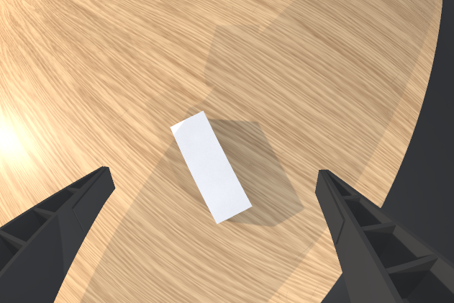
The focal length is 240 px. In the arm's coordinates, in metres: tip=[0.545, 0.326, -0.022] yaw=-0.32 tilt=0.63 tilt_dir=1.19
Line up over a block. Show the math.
Block: at (210, 168)
Going straight down, the gripper lands at: (219, 184)
Error right in the picture ≈ -0.007 m
Error up in the picture ≈ 0.012 m
Picture right, in the arm's axes = (cos(yaw), sin(yaw)) = (cos(-0.32), sin(-0.32)) = (0.949, -0.315)
Picture up, in the arm's axes = (-sin(yaw), cos(yaw)) = (0.315, 0.949)
Move = error right × picture right + error up × picture up = -0.007 × (0.949, -0.315) + 0.012 × (0.315, 0.949) = (-0.003, 0.014) m
New position = tip + move = (0.545, 0.326) + (-0.003, 0.014) = (0.542, 0.340) m
Distance to move = √((-0.003)² + 0.014²) = 0.014 m
Lined up already (within 0.02 m)? 0.014 < 0.02, so yes
